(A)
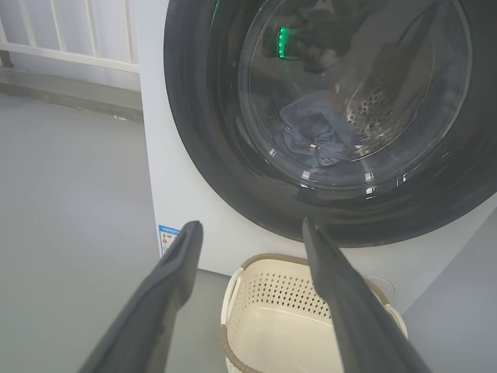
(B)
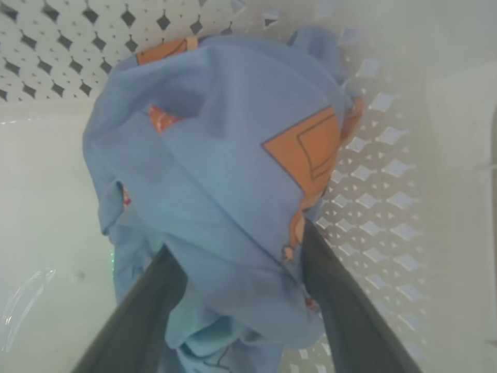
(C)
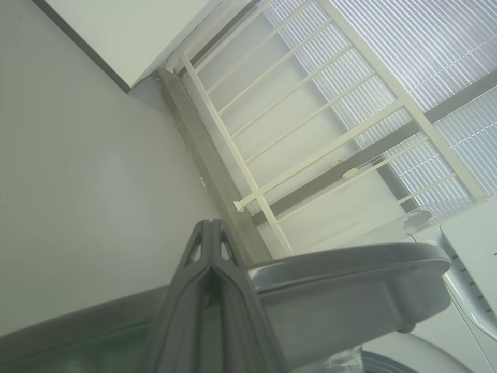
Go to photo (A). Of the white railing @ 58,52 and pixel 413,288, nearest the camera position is pixel 413,288.
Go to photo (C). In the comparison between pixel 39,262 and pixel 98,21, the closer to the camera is pixel 39,262.
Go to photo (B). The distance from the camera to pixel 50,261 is 173 millimeters.
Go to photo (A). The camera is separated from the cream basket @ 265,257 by 522 millimeters.
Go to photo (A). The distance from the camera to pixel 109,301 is 546 millimeters.
